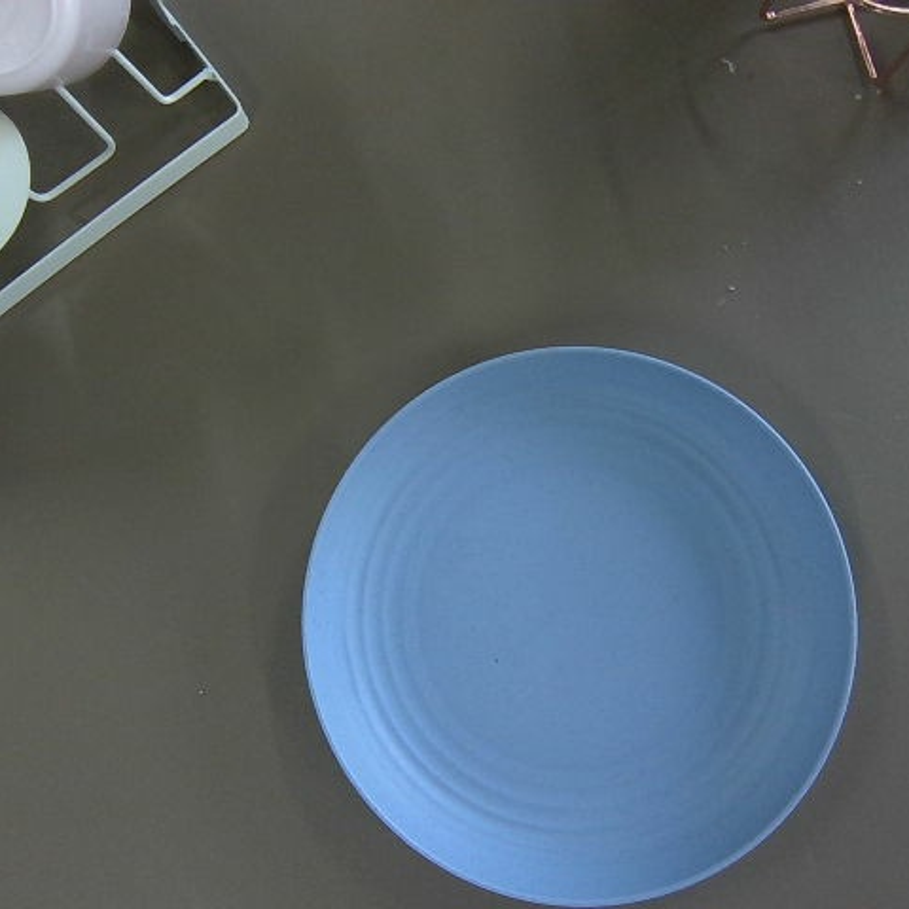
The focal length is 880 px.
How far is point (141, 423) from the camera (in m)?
0.402
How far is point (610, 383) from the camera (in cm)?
38.0
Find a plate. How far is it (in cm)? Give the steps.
Position in the image: (580, 627)
Opposite edges: (381, 427), (780, 826)
Apparent size = sqrt((780 - 381)**2 + (826 - 427)**2) = 564 px
True size ~ 22.9 cm
Depth = focal length * true size / apparent size = 880 * 22.9 / 564 = 35.7 cm
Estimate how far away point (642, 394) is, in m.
0.380
